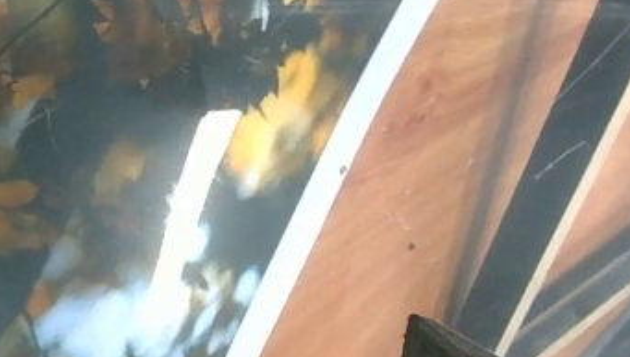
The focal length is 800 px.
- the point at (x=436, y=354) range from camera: 0.13 meters
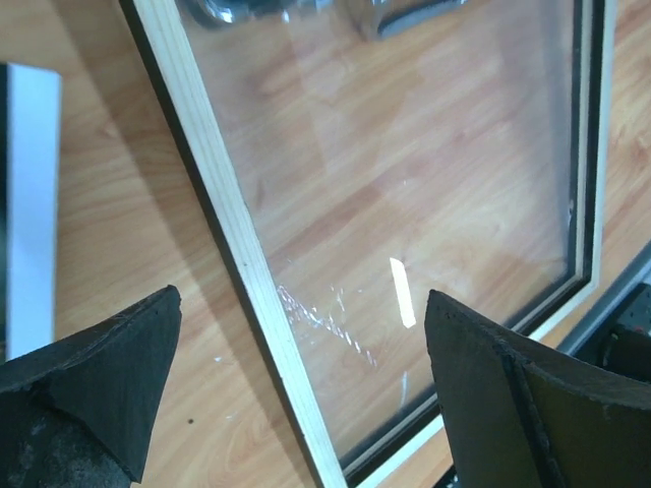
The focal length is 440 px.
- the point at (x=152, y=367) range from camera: 0.12 meters
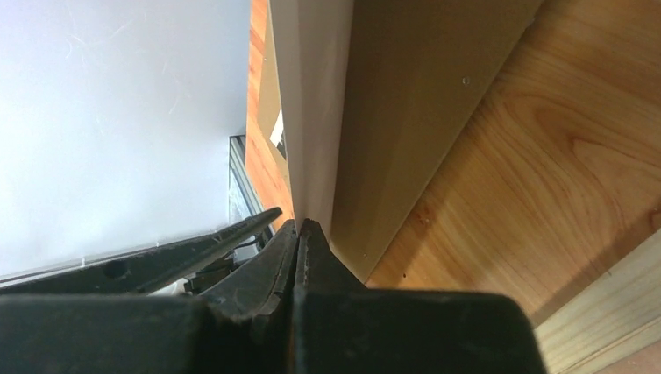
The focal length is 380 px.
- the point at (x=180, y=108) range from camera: 0.68 meters
